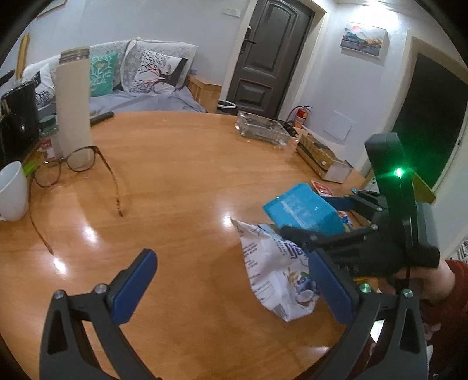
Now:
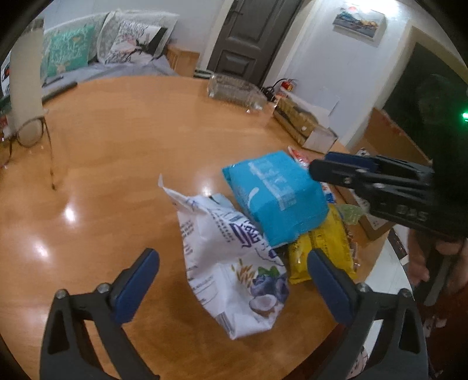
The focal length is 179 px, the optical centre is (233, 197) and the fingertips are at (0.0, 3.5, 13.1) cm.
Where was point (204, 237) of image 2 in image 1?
[268, 253]
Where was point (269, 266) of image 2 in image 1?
[308, 270]
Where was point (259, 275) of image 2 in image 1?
[301, 277]
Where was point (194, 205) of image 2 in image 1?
[260, 232]
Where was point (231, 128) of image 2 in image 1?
[262, 164]
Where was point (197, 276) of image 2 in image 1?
[258, 282]
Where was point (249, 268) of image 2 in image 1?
[295, 273]
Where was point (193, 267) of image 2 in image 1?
[256, 274]
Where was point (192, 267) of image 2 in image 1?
[256, 275]
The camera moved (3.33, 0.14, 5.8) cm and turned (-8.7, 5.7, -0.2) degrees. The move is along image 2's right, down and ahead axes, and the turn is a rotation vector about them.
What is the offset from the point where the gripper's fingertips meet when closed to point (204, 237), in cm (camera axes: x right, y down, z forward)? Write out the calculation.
In image 1: (268, 253)
Lens distortion: small
With the camera's turn undone = (268, 253) rotated by (8.7, -5.7, 0.2) degrees = (249, 224)
Shift in x = 249 - 204 = 45 px
Pixels from centre = 249 - 233 = 16 px
Depth = (focal length * move right - pixels from centre * move ahead) / shift = (179 * 3.33 - 16 * 5.8) / 45 = (596.07 - 92.8) / 45 = 503.27 / 45 = 11.2 cm
Right of the camera = (x - centre x) * depth / focal length = (204 - 233) * 11.2 / 179 = -1.8 cm
Down from the camera = (y - centre y) * depth / focal length = (237 - 197) * 11.2 / 179 = 2.5 cm
Offset = (right, down, depth) - fingertips = (-1.8, 2.5, 11.2) - (0.0, 3.5, 13.1) = (-1.8, -1.0, -1.9) cm
Between the fingers? maybe
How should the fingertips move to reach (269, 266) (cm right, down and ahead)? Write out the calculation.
In image 1: (308, 270)
Lens distortion: too large to triangulate
Depth by eye: about 11.4 cm
Right of the camera: about 2.5 cm
Down from the camera: about 4.7 cm
Offset = (right, down, depth) - fingertips = (2.5, 4.7, 11.4) - (0.0, 3.5, 13.1) = (2.5, 1.2, -1.7) cm
Between the fingers? maybe
